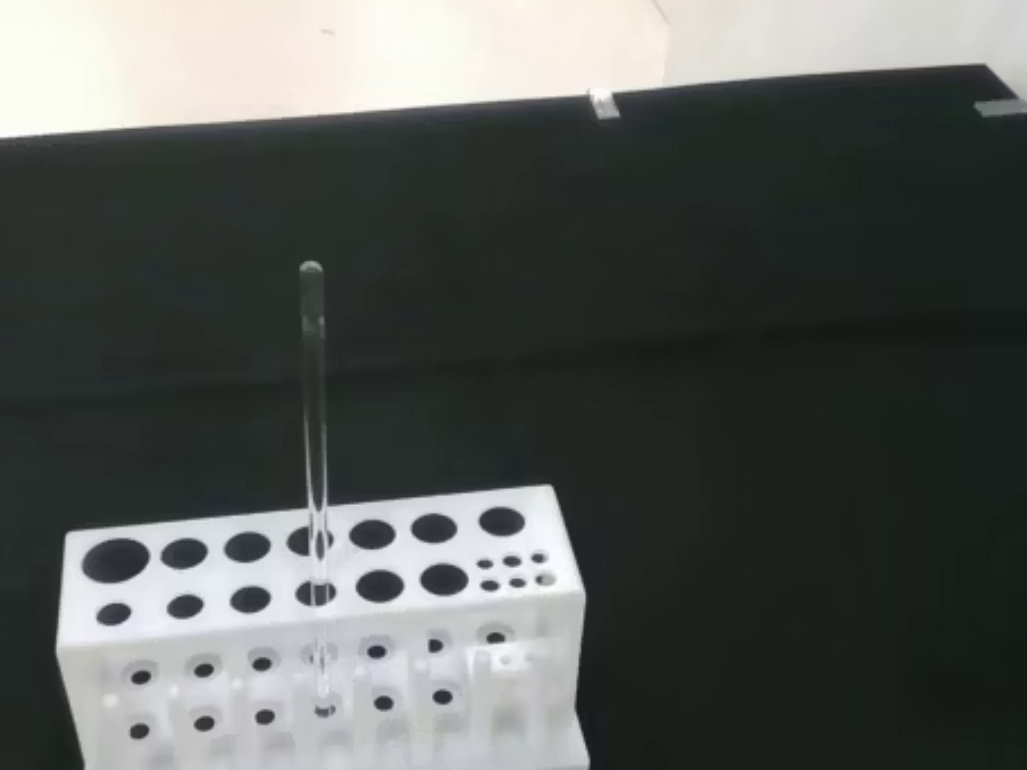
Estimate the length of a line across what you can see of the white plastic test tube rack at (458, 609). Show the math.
Physical span ≈ 22.7 cm
Edge pixels: (66, 683), (582, 621)
Span in the image = √((582 - 66)² + (683 - 621)²) = 520 px
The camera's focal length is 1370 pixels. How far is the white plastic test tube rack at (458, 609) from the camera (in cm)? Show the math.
Depth = focal length · physical span / span in the image = 1370 · 22.7 / 520 = 59.8 cm
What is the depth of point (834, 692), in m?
0.67
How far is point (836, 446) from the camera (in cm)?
80.2
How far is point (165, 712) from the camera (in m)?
0.62
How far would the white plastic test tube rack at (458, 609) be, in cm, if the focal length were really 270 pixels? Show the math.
Depth = focal length · physical span / span in the image = 270 · 22.7 / 520 = 11.8 cm
